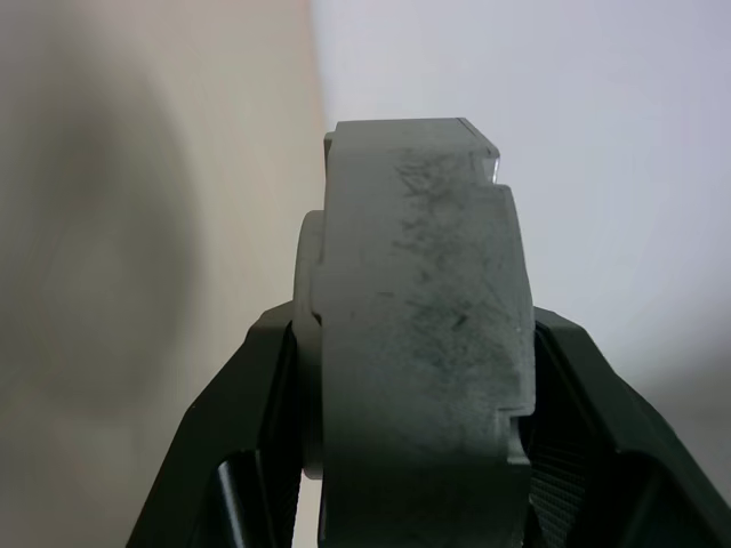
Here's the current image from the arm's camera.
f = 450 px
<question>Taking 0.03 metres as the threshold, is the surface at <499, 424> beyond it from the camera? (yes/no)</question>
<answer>Yes.</answer>
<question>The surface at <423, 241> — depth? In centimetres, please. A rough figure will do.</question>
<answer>7</answer>
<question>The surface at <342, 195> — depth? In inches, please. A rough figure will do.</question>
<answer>3</answer>
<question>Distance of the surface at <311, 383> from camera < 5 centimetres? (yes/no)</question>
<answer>No.</answer>
